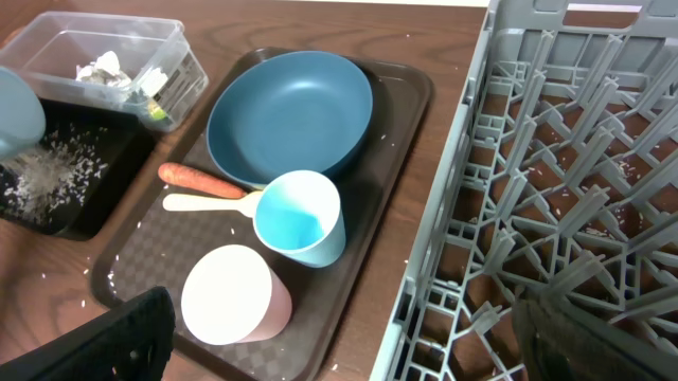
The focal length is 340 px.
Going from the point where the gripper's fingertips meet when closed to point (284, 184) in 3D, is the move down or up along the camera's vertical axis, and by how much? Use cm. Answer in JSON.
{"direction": "up", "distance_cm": 3.9}

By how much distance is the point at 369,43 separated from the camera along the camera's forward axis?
49.8 centimetres

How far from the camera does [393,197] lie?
0.375 m

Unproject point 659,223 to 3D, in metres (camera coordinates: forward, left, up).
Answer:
(0.269, -0.256, -0.028)

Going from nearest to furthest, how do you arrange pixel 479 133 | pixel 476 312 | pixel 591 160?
pixel 476 312, pixel 591 160, pixel 479 133

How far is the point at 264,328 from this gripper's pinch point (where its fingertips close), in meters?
0.206

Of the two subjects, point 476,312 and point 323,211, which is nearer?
point 476,312

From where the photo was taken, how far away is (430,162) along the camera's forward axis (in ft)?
1.262

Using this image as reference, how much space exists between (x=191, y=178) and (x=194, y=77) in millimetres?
175

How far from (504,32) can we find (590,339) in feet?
1.305

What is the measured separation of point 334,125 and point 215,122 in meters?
0.147

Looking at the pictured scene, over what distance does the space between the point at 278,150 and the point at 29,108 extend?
0.298 meters

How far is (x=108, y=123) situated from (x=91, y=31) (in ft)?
0.587

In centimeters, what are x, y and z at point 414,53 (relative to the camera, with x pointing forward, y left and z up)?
(47.0, -10.8, 18.6)

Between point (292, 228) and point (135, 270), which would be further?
point (135, 270)

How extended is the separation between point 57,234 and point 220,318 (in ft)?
0.924

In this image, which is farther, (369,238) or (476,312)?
(369,238)

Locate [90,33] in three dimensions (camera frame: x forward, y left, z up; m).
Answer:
(0.572, 0.412, 0.262)

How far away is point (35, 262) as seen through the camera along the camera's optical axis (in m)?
0.435

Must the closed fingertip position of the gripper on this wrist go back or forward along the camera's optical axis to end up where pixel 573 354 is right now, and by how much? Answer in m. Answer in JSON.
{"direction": "back", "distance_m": 0.023}

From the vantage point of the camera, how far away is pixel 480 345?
0.287m

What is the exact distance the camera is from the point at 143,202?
1.461 ft

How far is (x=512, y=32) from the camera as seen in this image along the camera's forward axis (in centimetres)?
37.9

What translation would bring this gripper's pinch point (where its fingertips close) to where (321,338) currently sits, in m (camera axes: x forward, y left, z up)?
(0.223, 0.013, -0.104)

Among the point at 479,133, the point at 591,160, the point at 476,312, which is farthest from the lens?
the point at 479,133

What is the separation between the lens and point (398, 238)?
1.149 feet

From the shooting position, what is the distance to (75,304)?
0.393 m
